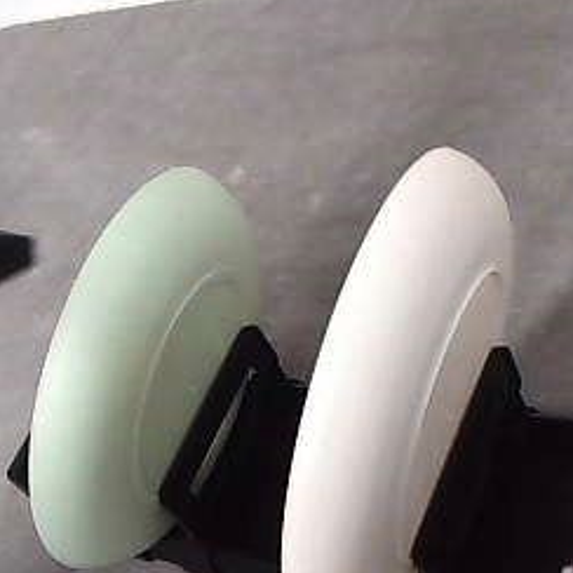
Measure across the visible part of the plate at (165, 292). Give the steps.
Real size: about 18.2 cm
Edges: (57, 560), (214, 181)
Apparent size = sqrt((214 - 57)^2 + (560 - 181)^2) = 410 px
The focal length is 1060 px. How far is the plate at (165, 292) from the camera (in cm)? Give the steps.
Depth = focal length * real size / apparent size = 1060 * 18.2 / 410 = 47.1 cm
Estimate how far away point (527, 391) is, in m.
0.53
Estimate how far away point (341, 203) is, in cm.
67.1
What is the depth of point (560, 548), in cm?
46.9
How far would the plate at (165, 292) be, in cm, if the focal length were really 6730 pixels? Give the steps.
Depth = focal length * real size / apparent size = 6730 * 18.2 / 410 = 298.7 cm
